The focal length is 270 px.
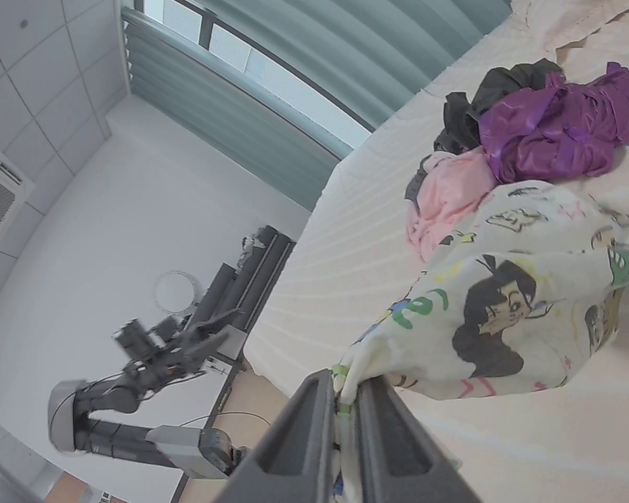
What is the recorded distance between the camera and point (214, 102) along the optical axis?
234.7 centimetres

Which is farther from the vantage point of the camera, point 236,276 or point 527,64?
point 236,276

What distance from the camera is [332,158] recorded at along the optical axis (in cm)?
236.5

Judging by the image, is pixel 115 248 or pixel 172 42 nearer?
pixel 172 42

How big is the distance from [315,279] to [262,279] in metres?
2.064

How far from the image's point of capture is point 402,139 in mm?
1022

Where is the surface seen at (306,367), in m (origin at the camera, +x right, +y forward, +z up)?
(-0.025, 0.711, -0.316)

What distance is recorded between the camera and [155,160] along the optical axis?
292.4 centimetres

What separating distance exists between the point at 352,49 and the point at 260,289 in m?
2.448

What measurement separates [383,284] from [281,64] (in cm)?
195.1

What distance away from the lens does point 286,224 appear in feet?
10.773

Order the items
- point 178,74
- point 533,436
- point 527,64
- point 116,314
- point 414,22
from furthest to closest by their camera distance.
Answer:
point 116,314
point 178,74
point 414,22
point 527,64
point 533,436

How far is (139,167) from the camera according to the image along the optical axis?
2.937 m

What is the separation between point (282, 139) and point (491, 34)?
1987 mm

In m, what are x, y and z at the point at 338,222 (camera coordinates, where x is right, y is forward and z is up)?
(0.106, 1.179, 0.126)

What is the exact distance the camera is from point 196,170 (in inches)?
116.55

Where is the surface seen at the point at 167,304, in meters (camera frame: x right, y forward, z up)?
(-1.690, 2.891, -0.623)

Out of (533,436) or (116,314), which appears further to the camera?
(116,314)

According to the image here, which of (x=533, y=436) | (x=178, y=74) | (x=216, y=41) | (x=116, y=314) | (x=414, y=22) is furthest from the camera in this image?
(x=116, y=314)

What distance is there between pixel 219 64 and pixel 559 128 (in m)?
2.484

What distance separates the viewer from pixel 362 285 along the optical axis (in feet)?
2.284

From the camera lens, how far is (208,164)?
3.012 meters

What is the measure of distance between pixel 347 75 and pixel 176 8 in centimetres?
164.3
